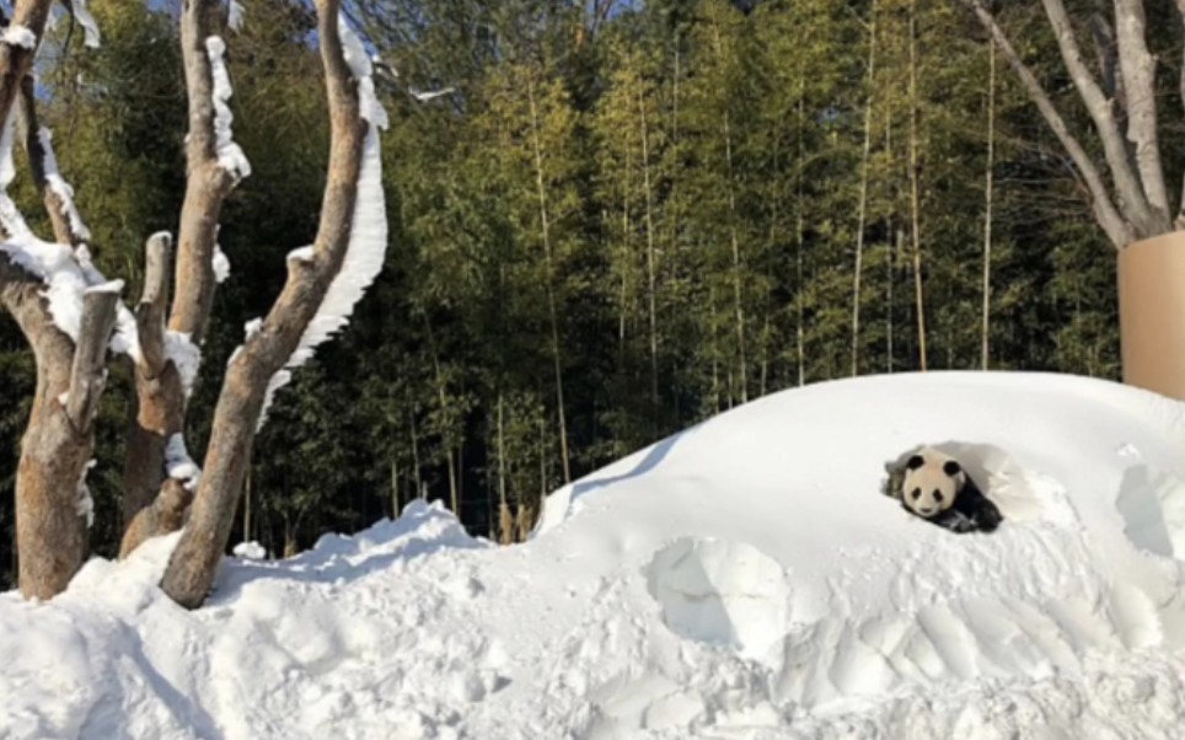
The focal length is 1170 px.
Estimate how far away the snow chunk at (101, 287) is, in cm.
295.7
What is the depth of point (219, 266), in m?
3.607
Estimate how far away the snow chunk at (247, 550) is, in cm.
362.1
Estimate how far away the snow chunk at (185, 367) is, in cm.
342.0
